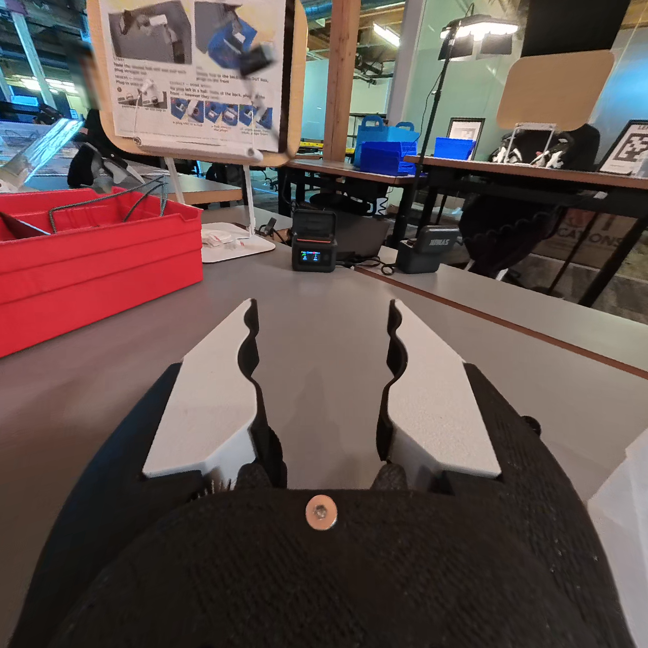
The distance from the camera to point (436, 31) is 2.95 m.
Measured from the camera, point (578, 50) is 1.00 m away.
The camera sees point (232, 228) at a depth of 0.64 m.
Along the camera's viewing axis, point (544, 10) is 0.96 m out.
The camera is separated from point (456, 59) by 1.25 m.
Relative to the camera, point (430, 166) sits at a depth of 1.51 m.
